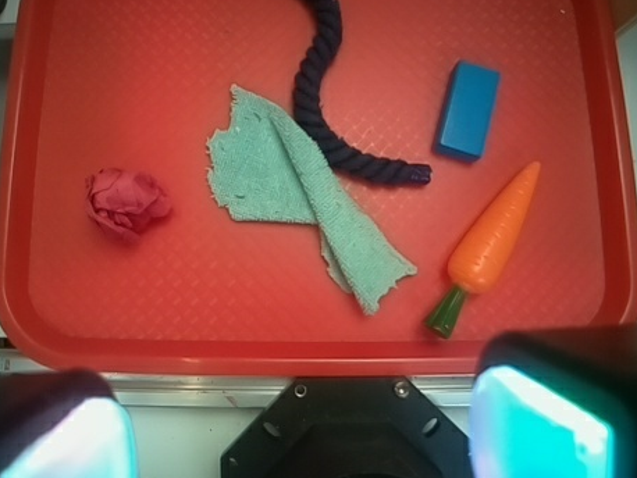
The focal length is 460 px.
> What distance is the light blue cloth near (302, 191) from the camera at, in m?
0.287 metres
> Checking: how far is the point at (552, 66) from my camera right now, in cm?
30.1 centimetres
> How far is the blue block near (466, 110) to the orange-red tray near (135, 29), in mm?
224 millimetres
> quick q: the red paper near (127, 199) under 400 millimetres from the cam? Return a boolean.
true
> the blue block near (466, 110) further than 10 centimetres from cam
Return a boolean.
true
